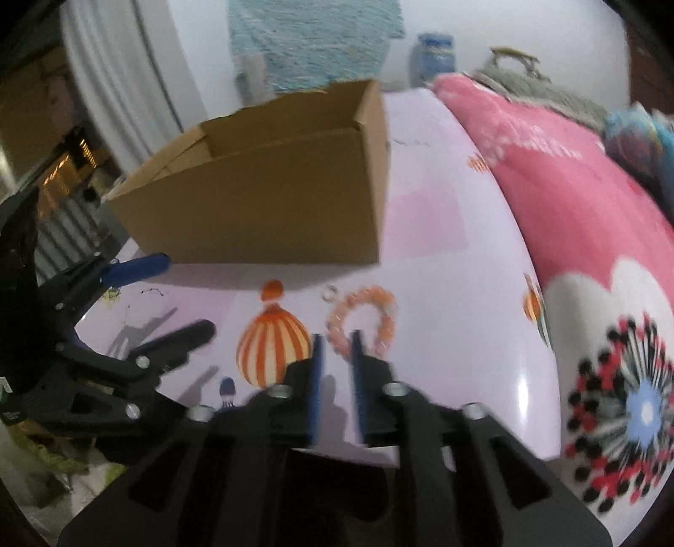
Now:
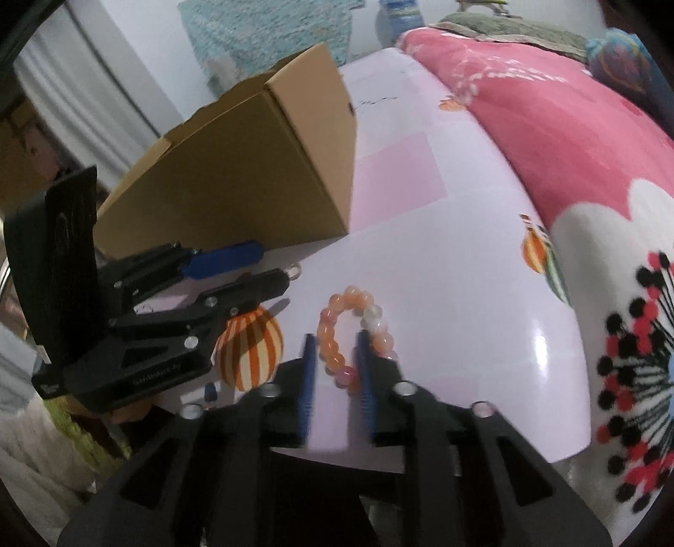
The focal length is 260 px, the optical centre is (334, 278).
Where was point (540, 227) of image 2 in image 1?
[537, 286]
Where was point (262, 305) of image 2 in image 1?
[291, 313]
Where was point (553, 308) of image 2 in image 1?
[539, 348]
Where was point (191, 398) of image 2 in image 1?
[203, 388]
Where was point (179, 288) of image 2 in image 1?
[196, 278]
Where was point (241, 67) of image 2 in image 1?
[271, 71]
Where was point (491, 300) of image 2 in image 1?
[494, 337]
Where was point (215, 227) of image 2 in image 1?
[257, 231]
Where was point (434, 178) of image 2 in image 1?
[457, 230]
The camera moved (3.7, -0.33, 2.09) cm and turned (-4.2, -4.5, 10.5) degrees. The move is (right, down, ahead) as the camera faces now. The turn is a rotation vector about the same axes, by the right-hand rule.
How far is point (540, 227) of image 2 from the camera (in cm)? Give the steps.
Match in image 1: (537, 286)
Lens distortion: too large to triangulate
Depth by eye ≈ 10.8 cm
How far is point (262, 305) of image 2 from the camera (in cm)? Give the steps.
Match in image 1: (291, 313)
Lens distortion: small
Without the rotation = (291, 313) rotated by (4.2, 4.5, -10.5) degrees = (317, 299)
Parallax in x = 317 - 262 = 55 px
Pixels from centre = 317 - 334 = -17 px
Depth = (focal length × move right - pixels from centre × move ahead) / parallax = (260 × 3.7 - (-17) × 2.09) / 55 = (962 - (-35.53)) / 55 = 997.53 / 55 = 18.1 cm
